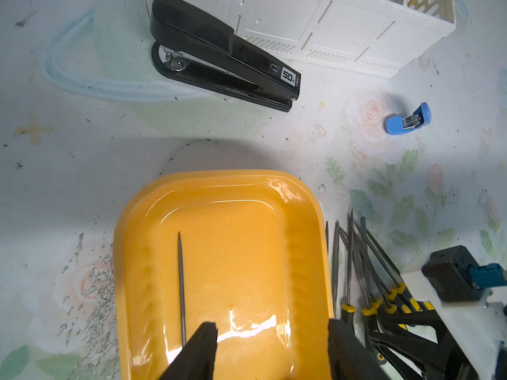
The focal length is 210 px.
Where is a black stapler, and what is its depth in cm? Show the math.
Pixel: (201, 56)
Endpoints: (206, 88), (234, 32)
Size in the image = √((234 − 206)² + (88 − 32)²) = 63 px
Actual size ≈ 5.9 cm
Depth = focal length × actual size ÷ size in the image = 210 × 5.9 ÷ 63 = 19.7 cm
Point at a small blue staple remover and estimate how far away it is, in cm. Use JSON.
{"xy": [400, 125], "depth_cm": 31.3}
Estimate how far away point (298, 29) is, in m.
0.23
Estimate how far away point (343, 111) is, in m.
0.29
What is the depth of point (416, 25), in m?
0.23
